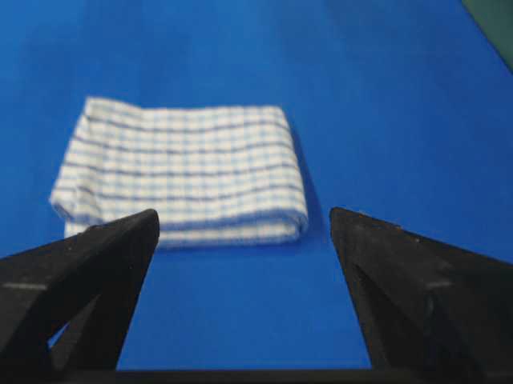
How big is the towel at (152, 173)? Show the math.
Real size ≈ 17.4 cm
Endpoints: (60, 169), (302, 180)
Size in pixels = √((302 - 60)² + (180 - 169)²) = 242 px
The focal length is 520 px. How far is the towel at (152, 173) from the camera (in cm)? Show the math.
Distance from the camera = focal length × real size / size in pixels = 520 × 17.4 / 242 = 37.4 cm
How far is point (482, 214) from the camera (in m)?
0.388
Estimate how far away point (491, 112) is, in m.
0.474
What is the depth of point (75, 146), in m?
0.392
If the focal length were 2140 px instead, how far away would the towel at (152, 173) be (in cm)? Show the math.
Distance from the camera = focal length × real size / size in pixels = 2140 × 17.4 / 242 = 153.9 cm
